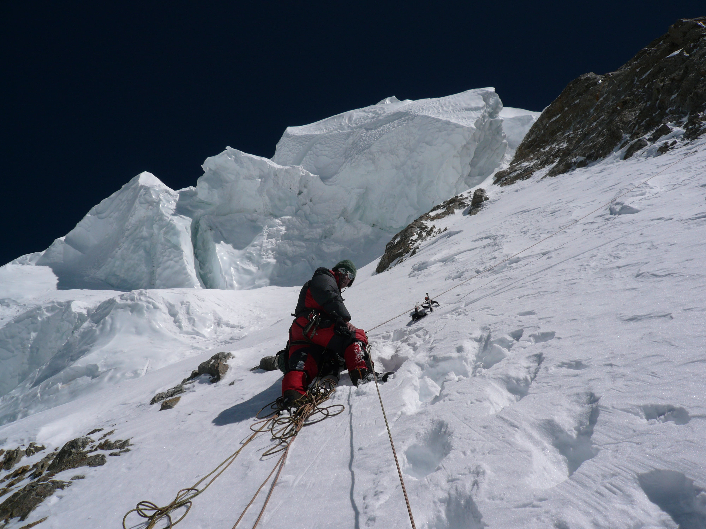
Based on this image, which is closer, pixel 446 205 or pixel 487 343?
pixel 487 343

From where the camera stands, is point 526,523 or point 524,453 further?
point 524,453

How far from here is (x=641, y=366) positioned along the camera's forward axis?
1615mm

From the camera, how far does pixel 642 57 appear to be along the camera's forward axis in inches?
480

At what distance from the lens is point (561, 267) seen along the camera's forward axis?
138 inches

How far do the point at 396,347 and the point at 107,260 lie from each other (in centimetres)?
1744

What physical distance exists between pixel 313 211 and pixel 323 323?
17.4 metres

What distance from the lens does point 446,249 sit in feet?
26.0

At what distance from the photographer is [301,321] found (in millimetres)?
3156

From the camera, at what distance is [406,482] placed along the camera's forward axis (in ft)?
5.13

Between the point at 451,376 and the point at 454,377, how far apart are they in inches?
0.9

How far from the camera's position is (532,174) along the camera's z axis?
11664mm

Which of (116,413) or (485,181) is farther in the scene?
(485,181)

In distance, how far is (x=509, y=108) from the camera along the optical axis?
1046 inches

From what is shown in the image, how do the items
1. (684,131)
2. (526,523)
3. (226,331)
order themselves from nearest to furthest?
(526,523) → (684,131) → (226,331)

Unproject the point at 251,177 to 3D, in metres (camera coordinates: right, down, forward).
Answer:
(-5.44, -4.67, 18.95)

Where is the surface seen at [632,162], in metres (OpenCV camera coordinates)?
(5.78, -2.11, 7.29)

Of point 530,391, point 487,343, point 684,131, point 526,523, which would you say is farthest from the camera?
point 684,131

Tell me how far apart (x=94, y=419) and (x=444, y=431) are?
452 centimetres

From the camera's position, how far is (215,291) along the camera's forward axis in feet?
37.6

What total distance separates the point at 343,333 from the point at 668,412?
204 centimetres

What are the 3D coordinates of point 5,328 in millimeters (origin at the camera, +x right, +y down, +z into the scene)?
(-10395, 1925, 10539)

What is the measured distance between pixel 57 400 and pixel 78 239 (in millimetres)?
12029
